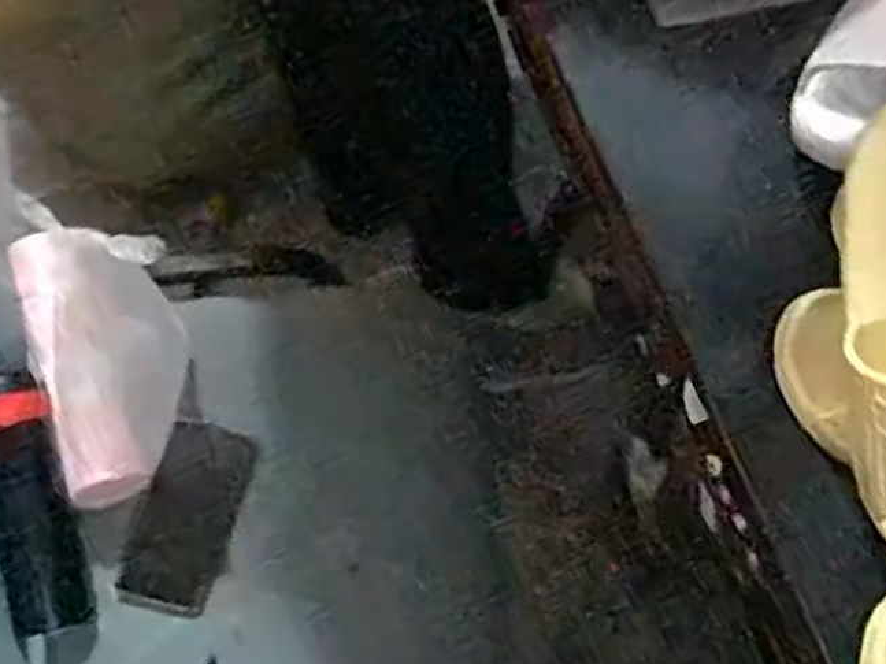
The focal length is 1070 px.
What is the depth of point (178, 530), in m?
0.95
